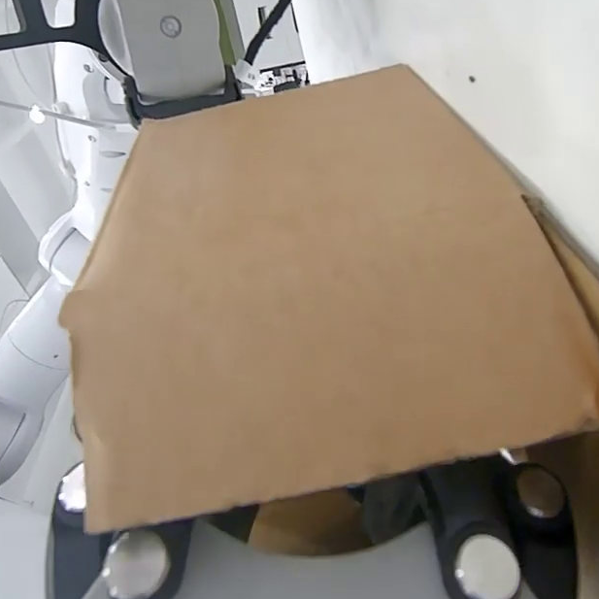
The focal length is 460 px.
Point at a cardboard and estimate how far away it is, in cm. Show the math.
Pixel: (318, 289)
Opposite edges: (71, 342), (544, 237)
Size in the image = sqrt((544 - 71)^2 + (342 - 237)^2) = 485 px
Real size ≈ 6.8 cm
Distance from the camera = focal length * real size / size in the image = 460 * 6.8 / 485 = 6.4 cm
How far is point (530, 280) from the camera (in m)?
0.061
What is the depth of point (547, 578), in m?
0.059
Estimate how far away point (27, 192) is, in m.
5.259
